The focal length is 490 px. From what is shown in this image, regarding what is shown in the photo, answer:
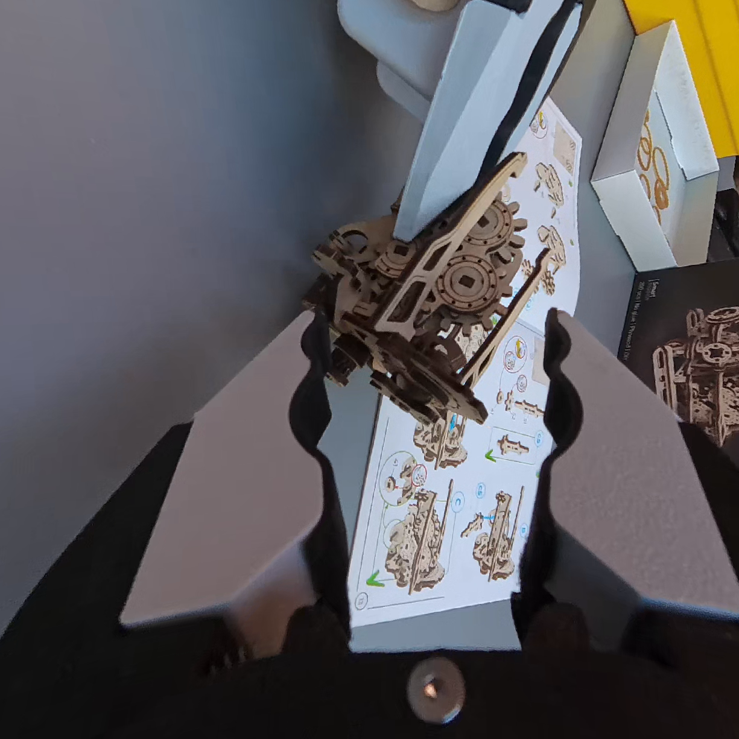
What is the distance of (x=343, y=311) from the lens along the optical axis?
0.485 feet

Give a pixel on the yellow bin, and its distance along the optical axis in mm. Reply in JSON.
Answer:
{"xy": [730, 23], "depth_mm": 340}

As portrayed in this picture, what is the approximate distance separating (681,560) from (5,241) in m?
0.158

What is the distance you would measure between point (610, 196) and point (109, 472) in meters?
0.342

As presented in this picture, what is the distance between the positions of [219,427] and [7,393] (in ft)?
0.225

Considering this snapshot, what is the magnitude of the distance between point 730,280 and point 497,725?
1.245 feet

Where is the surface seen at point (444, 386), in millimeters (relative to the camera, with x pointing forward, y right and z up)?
(140, 23, -4)

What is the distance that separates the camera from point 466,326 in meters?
0.147

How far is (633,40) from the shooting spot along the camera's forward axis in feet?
1.256

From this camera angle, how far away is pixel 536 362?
0.893ft

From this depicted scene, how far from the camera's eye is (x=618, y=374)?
0.097 meters

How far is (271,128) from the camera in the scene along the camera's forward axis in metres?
0.174

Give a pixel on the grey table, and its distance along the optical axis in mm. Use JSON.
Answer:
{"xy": [84, 148], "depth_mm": 141}

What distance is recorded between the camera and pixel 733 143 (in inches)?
16.64

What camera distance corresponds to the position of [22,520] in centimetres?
13.5

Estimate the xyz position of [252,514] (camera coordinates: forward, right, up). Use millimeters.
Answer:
(78, -17, -21)
